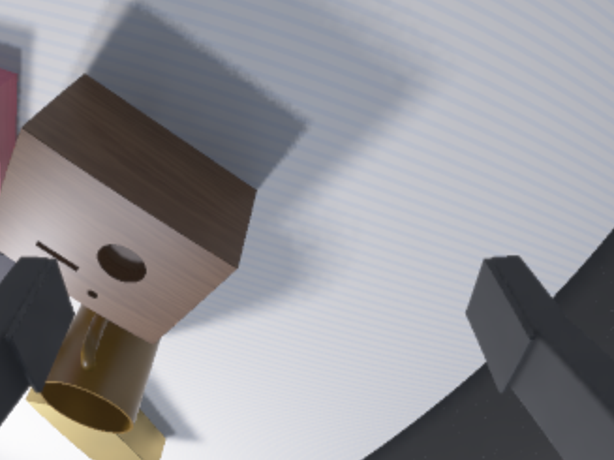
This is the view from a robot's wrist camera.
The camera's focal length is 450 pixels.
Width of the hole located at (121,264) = 1 inch
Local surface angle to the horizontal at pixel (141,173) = 90°
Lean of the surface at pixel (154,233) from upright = 90°
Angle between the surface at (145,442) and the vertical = 0°
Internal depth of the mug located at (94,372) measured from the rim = 3 inches
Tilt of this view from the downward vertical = 40°
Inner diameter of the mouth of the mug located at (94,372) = 3 inches
